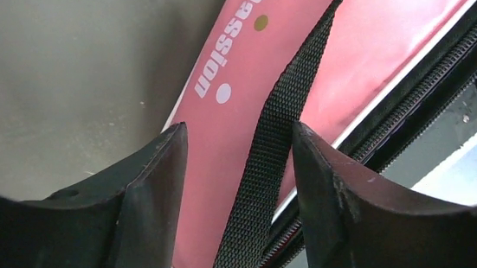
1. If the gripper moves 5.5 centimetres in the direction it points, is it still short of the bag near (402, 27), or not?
no
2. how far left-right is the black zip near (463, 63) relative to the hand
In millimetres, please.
Something like 89 millimetres to the right.
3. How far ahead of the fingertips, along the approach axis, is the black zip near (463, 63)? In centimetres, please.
1.2 centimetres ahead.
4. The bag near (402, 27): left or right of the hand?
Right, that's it.
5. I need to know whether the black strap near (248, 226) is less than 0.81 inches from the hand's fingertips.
no
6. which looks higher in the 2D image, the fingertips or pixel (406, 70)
Pixel (406, 70) is higher in the 2D image.
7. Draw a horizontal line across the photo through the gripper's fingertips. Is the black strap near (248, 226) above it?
No.
